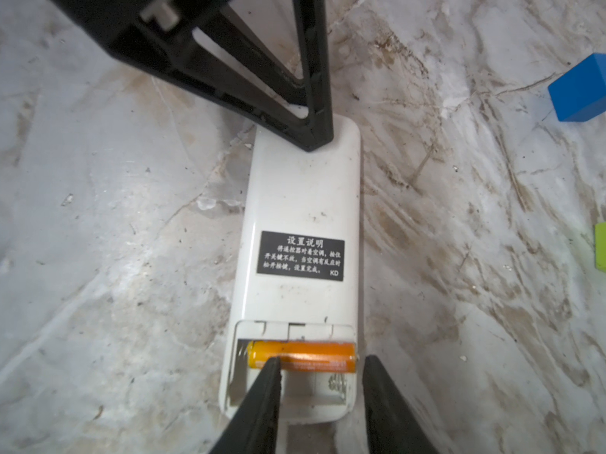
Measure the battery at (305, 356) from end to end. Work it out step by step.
True size: about 4.2 cm
Edge pixels: (247, 354), (356, 358)
Size in pixels = sqrt((356 - 247)^2 + (358 - 354)^2) = 109 px
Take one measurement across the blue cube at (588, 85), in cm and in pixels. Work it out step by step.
True size: about 3.7 cm
Edge pixels: (577, 64), (603, 112)
Size in pixels = sqrt((603 - 577)^2 + (112 - 64)^2) = 55 px
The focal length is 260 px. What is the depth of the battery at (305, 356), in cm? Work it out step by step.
Distance = focal length * true size / size in pixels = 260 * 4.2 / 109 = 10.0 cm
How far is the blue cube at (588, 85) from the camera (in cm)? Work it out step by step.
Distance = focal length * true size / size in pixels = 260 * 3.7 / 55 = 17.5 cm
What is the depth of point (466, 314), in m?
0.141
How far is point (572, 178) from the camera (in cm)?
18.4
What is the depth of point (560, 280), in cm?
16.1
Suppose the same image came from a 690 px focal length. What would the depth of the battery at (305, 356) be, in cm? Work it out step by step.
Distance = focal length * true size / size in pixels = 690 * 4.2 / 109 = 26.6 cm
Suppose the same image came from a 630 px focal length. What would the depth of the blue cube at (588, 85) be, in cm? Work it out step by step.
Distance = focal length * true size / size in pixels = 630 * 3.7 / 55 = 42.4 cm
